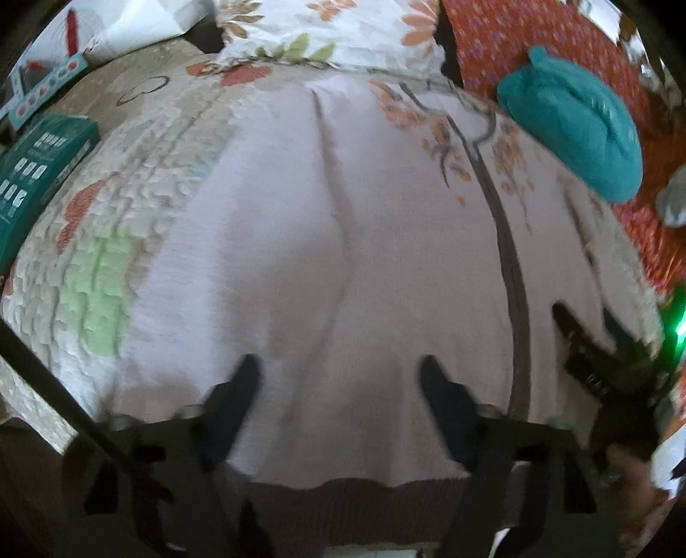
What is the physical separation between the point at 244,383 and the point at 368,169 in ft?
0.620

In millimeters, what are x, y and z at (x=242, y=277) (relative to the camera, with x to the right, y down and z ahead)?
(-57, -6, 148)

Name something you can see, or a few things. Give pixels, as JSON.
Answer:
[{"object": "quilted bed", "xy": [99, 274]}]

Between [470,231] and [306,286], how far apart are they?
0.136 meters

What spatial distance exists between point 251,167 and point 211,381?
0.569 feet

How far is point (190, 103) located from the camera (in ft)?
0.809

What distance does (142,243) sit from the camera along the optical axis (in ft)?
0.499

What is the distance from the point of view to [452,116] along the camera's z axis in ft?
0.931

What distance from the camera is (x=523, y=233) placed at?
0.199 meters

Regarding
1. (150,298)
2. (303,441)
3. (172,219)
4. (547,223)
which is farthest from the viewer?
(547,223)

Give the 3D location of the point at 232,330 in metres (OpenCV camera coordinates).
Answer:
(-0.060, 0.024, 0.136)

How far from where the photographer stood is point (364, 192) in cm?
19.2

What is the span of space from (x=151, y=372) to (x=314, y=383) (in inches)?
4.00

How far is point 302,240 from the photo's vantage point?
0.164m

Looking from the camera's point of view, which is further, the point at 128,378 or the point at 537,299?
the point at 537,299

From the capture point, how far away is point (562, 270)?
190mm

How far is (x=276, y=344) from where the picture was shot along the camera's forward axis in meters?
0.133

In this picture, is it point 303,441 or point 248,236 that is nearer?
point 303,441
